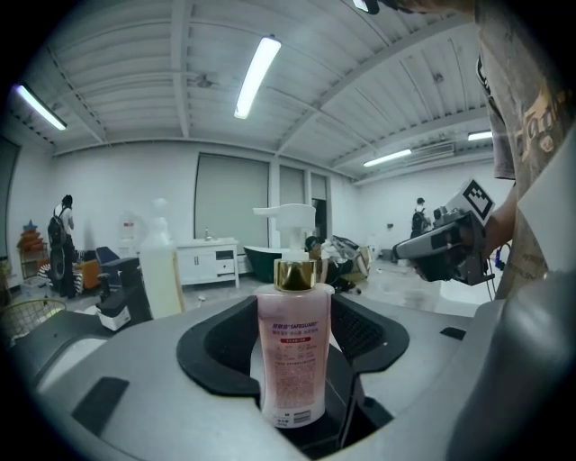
<question>From the camera, how far is pixel (391, 136)? A rough figure will do.</question>
<answer>2.2 metres.</answer>
<question>From the camera, how far is pixel (211, 292)? A rough figure will do.</question>
<answer>1.9 metres.</answer>
<question>From the camera, how far is pixel (387, 253)? A rough figure will do.</question>
<answer>3.6 metres.</answer>
<question>From the camera, how far is pixel (213, 244)? A rough figure will do.</question>
<answer>2.0 metres.</answer>
